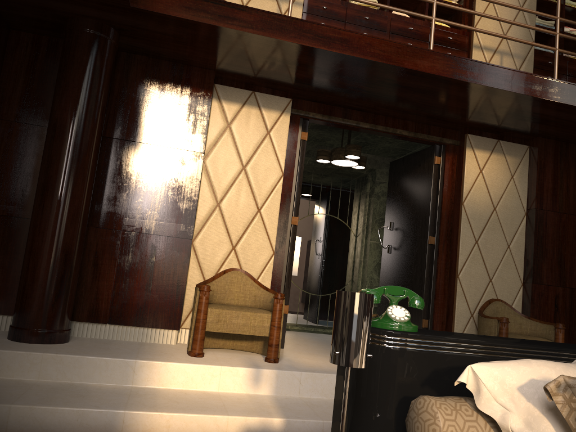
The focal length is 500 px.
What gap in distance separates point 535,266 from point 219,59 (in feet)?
9.62

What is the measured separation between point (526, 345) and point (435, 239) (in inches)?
105

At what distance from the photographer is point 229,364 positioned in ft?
9.17

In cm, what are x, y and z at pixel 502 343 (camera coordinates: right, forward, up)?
(64, 148, -38)

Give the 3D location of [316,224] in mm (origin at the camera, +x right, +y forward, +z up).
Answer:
(326, 5728, -94)

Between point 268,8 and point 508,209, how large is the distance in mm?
2518

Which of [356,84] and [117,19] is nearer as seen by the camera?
[117,19]

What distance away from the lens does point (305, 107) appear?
12.9 feet

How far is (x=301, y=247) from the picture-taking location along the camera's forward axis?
566 centimetres

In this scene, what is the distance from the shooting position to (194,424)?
223 cm

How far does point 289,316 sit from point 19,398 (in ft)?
11.8

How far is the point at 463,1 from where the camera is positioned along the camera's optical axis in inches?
172

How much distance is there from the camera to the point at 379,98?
12.3 feet

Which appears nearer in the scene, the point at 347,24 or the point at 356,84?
the point at 356,84

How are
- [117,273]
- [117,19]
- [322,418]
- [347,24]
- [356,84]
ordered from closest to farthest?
[322,418], [117,19], [117,273], [356,84], [347,24]

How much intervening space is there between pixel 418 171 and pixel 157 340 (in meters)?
2.61

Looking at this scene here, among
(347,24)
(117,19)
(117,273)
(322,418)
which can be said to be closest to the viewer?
(322,418)

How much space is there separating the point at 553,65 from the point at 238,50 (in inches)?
117

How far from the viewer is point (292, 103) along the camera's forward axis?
391cm

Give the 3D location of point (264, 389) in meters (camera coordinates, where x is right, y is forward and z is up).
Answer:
(-0.13, 2.77, -0.96)

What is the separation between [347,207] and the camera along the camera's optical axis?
5.84m

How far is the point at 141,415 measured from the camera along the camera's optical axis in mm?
2179
